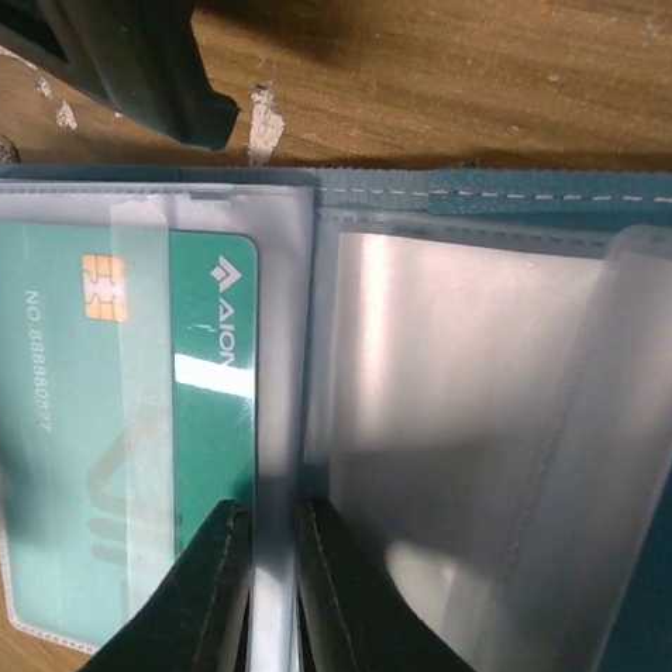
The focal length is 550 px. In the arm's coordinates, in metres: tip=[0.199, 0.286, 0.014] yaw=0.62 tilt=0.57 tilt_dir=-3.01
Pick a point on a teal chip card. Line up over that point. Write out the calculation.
Teal chip card: pixel (116, 334)
Spot straight below the gripper: (275, 529)
Gap right in the picture ~ -0.026 m
Gap up in the picture ~ 0.034 m
Picture right, in the arm's axes = (cos(yaw), sin(yaw)) = (cos(0.62), sin(0.62)) = (0.814, 0.581)
Picture up, in the arm's axes = (-sin(yaw), cos(yaw)) = (-0.581, 0.814)
Move = gap right * picture right + gap up * picture up = -0.026 * (0.814, 0.581) + 0.034 * (-0.581, 0.814) = (-0.041, 0.013) m
New position = tip + move = (0.199, 0.286) + (-0.041, 0.013) = (0.158, 0.299) m
Length of the move = sqrt((-0.041)**2 + 0.013**2) = 0.043 m
Lined up before moving (within 0.02 m)? 0.043 >= 0.02, so no
